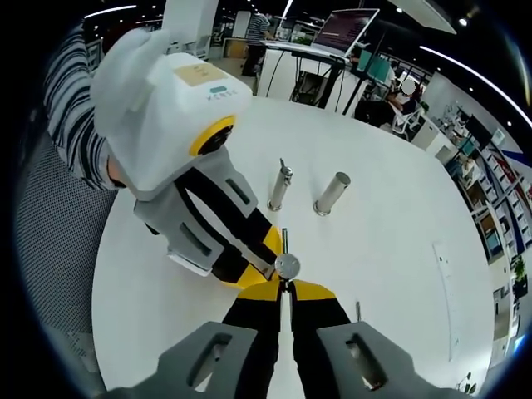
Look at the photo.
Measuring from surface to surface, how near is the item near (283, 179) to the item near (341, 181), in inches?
2
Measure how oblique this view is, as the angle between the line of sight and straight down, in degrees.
37
